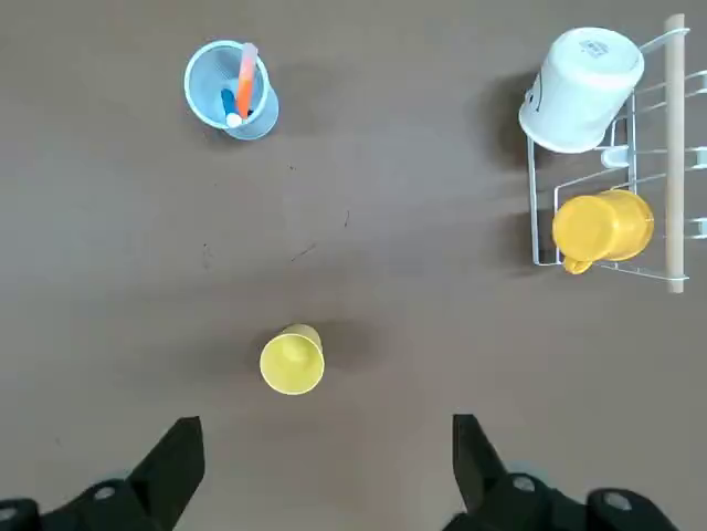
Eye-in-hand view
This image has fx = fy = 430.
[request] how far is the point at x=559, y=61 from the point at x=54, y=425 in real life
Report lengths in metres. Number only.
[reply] 0.78
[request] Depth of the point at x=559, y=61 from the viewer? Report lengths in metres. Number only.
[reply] 0.40
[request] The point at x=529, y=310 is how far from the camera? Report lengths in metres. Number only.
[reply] 0.58
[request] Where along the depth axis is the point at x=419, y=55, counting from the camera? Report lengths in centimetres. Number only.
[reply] 54
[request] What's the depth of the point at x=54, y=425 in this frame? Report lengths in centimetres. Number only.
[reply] 61
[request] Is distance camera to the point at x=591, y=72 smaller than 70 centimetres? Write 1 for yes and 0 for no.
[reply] 1
